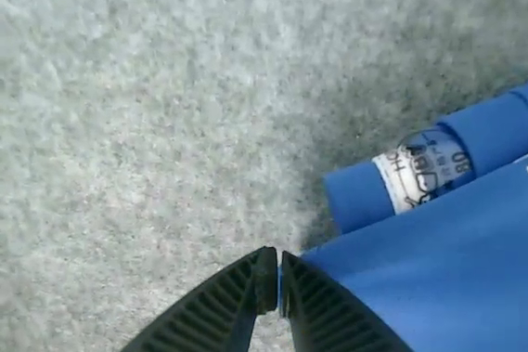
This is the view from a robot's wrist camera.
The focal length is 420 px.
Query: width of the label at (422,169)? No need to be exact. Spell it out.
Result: Twenty-five millimetres.
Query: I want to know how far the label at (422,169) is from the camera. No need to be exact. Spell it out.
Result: One hundred twenty-four millimetres.
